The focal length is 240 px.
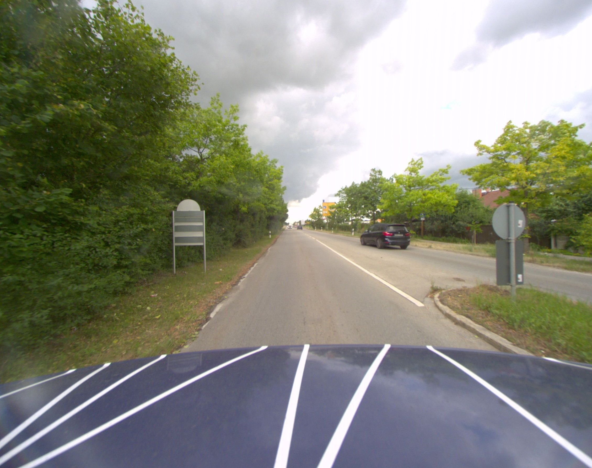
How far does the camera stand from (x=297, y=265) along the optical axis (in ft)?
32.8

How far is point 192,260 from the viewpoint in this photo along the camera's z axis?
10409 mm

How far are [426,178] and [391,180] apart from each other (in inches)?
364

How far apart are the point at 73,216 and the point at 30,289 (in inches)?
44.0

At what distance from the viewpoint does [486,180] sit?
10.6 metres

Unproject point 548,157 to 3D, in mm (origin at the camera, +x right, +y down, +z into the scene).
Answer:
(9732, -2929, 8614)

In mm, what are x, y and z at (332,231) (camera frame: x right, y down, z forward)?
(7351, -535, 47077)

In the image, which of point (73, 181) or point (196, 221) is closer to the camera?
point (73, 181)

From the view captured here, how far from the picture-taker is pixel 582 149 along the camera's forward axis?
8.39m

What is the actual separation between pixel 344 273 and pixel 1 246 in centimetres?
749

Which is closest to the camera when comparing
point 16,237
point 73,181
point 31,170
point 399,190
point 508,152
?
point 16,237

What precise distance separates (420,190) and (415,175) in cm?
160

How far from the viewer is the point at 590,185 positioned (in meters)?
8.39

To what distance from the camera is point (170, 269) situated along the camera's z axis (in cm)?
895

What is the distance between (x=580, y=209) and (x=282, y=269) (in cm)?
1733

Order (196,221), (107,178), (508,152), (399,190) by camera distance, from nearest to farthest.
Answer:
(107,178), (196,221), (508,152), (399,190)

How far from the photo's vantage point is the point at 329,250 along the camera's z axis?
51.0 feet

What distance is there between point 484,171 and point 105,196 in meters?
13.8

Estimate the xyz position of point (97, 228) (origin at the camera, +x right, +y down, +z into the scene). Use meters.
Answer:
(-3.44, -0.11, 4.33)

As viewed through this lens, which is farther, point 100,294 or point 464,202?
point 464,202

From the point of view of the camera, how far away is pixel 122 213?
5.37 m

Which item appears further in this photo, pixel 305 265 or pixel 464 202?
pixel 464 202

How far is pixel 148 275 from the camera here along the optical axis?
7795 mm
